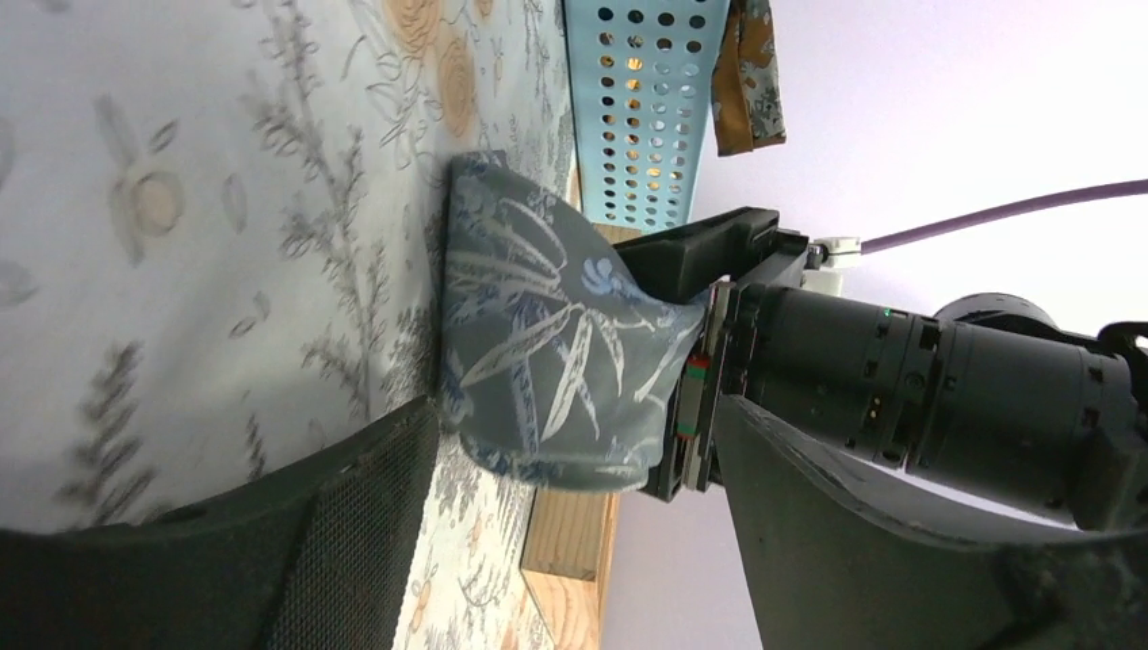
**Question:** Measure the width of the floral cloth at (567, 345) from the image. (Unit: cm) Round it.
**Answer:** approx. 8 centimetres

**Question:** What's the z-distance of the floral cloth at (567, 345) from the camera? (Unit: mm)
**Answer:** approx. 165 millimetres

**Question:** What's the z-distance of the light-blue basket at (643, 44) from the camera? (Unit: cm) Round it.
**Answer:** approx. 31 centimetres

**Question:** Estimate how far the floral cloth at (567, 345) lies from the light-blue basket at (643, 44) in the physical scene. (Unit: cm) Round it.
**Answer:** approx. 21 centimetres

